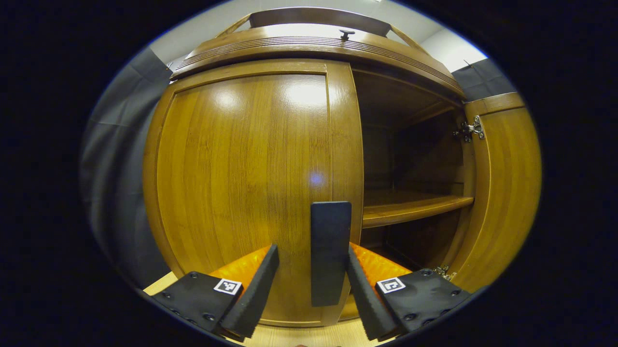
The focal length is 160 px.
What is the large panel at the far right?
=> It is an open wooden cabinet door.
Is point x=204, y=119 in front of the spot at x=415, y=207, as seen from the camera?
=> yes
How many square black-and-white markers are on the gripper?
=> There are two square markers on the gripper.
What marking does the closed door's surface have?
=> Wood grain with fine vertical lines
